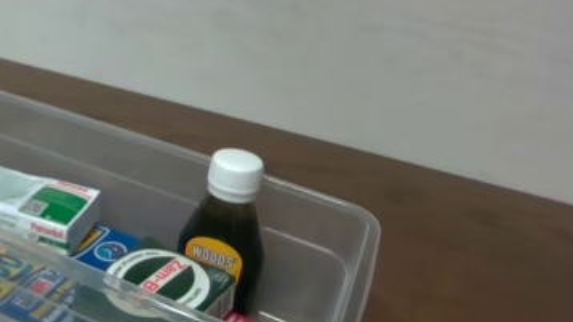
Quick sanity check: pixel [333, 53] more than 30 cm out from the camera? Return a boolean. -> true
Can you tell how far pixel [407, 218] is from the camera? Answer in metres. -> 0.51 m
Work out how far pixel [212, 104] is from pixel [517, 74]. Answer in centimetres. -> 33 cm
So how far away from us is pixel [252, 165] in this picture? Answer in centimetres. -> 29 cm
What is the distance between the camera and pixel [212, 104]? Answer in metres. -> 0.64 m
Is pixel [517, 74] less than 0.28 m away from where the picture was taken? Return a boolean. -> false
